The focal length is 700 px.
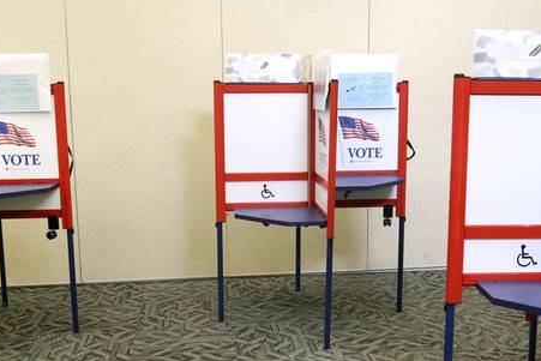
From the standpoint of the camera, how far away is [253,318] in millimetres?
3867

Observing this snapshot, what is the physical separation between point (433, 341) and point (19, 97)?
2408 mm

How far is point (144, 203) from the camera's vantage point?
4.59 metres

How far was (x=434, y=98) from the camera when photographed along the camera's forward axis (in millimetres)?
4718

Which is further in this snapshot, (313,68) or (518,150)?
(313,68)

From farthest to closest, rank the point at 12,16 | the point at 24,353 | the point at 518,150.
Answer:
the point at 12,16 → the point at 24,353 → the point at 518,150

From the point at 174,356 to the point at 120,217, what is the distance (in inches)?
58.7

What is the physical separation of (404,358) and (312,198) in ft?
3.32

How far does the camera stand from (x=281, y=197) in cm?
381

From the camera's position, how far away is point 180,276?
183 inches

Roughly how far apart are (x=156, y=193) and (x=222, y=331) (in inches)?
49.7

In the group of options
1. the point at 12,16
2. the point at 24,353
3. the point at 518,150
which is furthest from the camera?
the point at 12,16

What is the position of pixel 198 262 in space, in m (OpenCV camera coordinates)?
(-0.48, 0.54, 4.65)

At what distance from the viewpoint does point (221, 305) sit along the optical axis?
3.83m

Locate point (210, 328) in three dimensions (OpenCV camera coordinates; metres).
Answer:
(-0.32, 0.79, 3.72)

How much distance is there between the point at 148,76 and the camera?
4507 mm

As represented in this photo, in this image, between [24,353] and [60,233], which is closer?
[24,353]

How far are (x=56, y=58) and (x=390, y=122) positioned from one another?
2149mm

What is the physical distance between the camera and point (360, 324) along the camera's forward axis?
3.74 meters

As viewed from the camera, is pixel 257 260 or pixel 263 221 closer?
pixel 263 221

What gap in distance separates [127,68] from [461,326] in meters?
2.56

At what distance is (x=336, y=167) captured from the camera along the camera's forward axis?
12.0 feet

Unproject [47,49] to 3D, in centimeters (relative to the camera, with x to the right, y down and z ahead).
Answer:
(-139, -81, 443)
